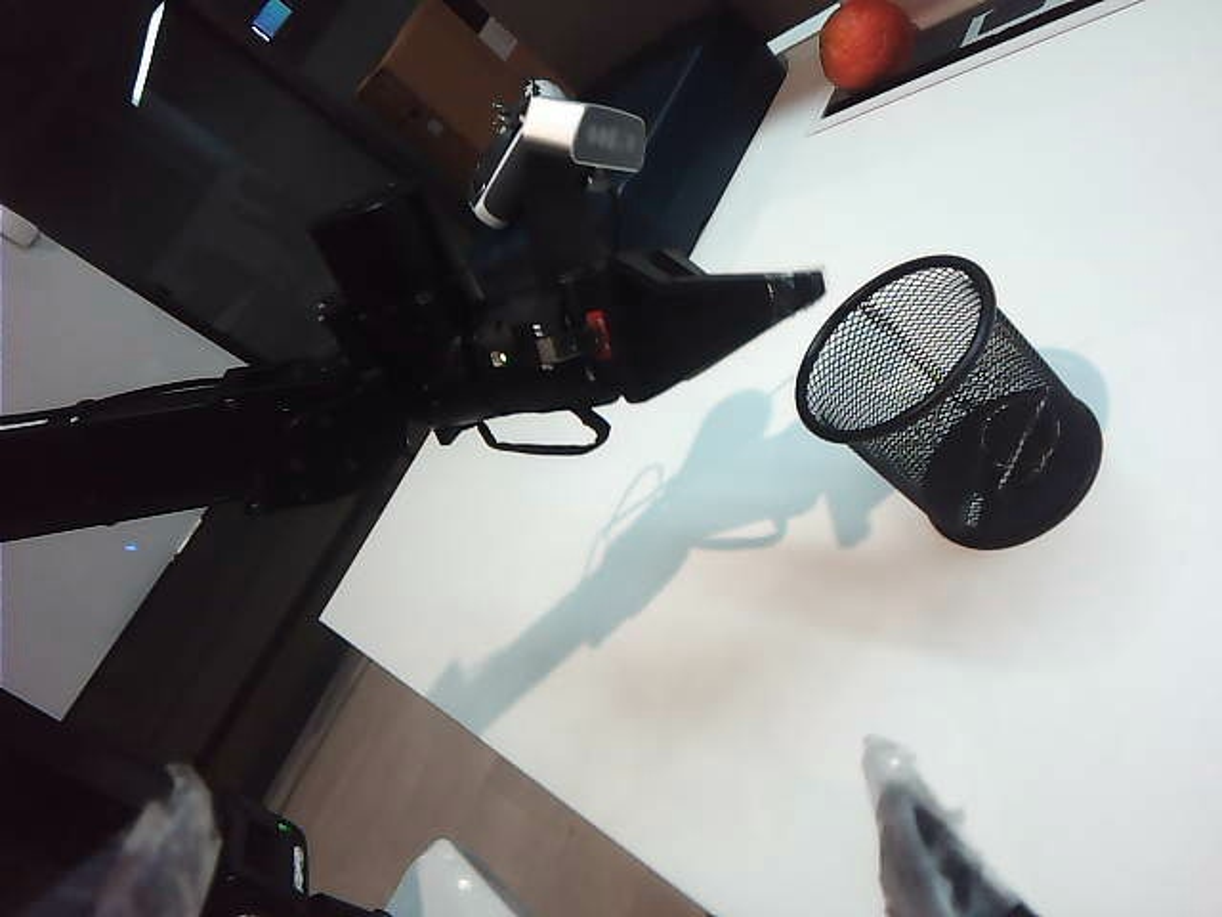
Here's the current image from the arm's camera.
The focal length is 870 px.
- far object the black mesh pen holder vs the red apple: red apple
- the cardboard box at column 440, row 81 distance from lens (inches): 103.7
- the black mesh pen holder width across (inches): 3.0
